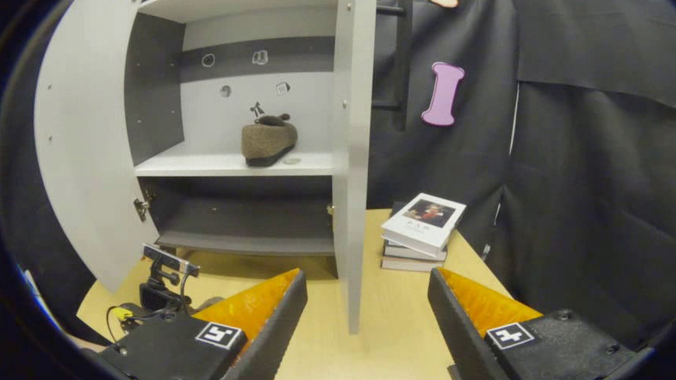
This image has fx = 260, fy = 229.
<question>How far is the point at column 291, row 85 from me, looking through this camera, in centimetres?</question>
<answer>That's 63.3 centimetres.</answer>
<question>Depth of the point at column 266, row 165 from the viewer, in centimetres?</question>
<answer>Around 47.0 centimetres.</answer>
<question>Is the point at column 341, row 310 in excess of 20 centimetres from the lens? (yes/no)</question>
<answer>yes</answer>
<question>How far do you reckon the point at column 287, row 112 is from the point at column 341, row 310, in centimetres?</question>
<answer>About 59.6 centimetres apart.</answer>
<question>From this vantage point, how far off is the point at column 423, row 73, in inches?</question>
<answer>The depth is 33.1 inches.</answer>
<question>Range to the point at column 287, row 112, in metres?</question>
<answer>Roughly 0.668 metres.</answer>
